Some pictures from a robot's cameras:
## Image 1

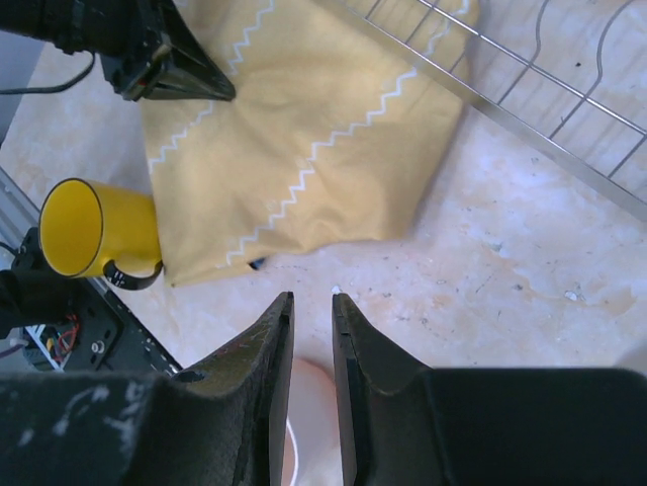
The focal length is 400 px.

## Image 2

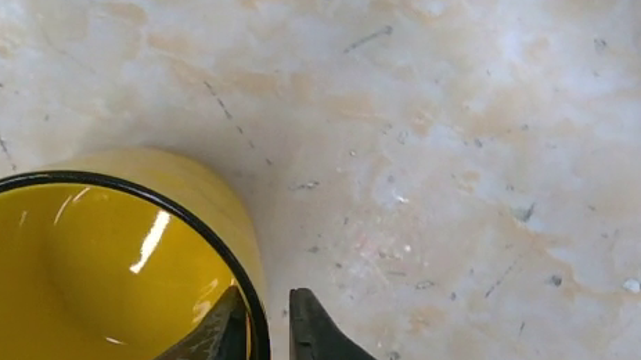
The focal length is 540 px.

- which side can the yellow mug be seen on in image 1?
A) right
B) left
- B) left
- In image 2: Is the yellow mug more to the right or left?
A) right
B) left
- B) left
